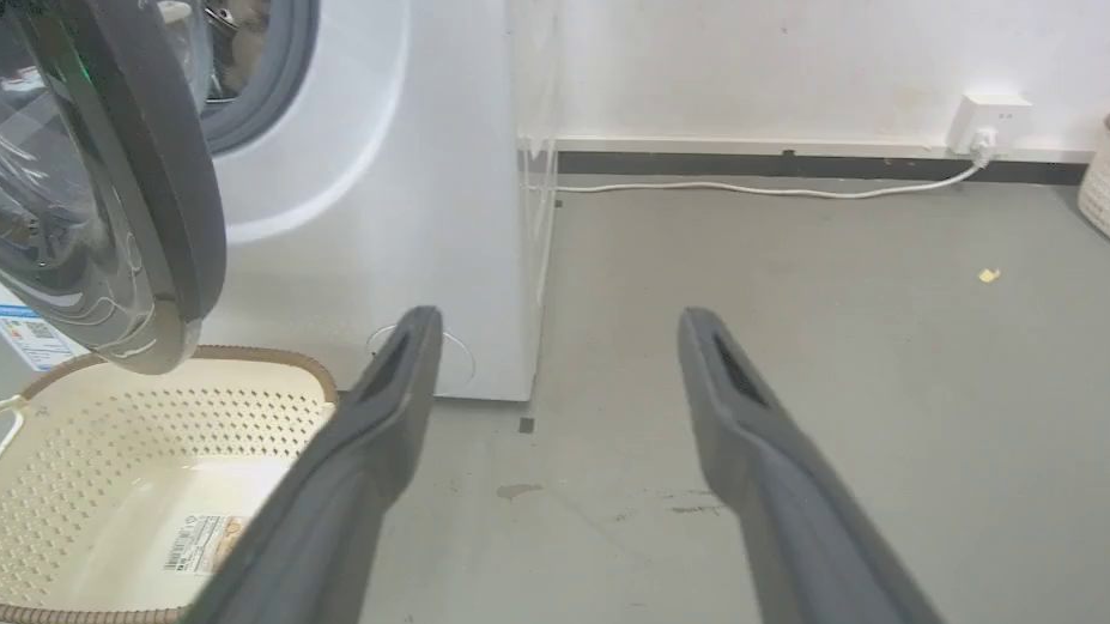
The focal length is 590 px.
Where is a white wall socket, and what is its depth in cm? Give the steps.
Pixel: (998, 111)
Edge pixels: (953, 122), (1026, 127)
Apparent size = sqrt((1026 - 953)^2 + (127 - 122)^2) = 73 px
Actual size ≈ 11.2 cm
Depth = focal length * actual size / apparent size = 590 * 11.2 / 73 = 90.5 cm
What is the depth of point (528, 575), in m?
0.54
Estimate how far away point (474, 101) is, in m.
0.42
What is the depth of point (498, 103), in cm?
41.8
